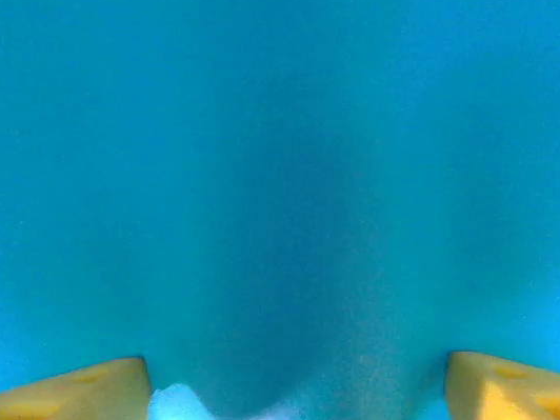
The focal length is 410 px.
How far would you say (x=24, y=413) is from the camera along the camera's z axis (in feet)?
0.235

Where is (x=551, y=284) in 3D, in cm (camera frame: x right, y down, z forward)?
(5.6, 1.5, 8.3)

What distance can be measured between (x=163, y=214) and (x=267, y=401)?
0.050 metres

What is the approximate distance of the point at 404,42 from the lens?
0.069m

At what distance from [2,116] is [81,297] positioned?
38 mm

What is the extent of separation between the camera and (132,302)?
0.086m

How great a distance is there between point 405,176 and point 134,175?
0.165ft

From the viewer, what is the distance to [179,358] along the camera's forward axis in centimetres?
9.0

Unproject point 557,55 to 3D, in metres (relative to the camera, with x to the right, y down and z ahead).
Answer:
(0.047, -0.026, 0.069)

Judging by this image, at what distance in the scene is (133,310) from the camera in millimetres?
87

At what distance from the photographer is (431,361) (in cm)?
8.9

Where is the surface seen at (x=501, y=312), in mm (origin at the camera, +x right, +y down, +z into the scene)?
(47, 22, 85)

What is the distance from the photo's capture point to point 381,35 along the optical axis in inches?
2.70

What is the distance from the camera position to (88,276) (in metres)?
0.084

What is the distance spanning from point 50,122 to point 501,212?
0.085 metres

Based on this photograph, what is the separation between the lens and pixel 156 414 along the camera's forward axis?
96mm

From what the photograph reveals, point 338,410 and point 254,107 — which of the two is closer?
point 254,107

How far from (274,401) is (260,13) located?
8.0 centimetres

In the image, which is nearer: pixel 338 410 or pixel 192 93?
pixel 192 93

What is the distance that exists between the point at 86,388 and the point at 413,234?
67 millimetres
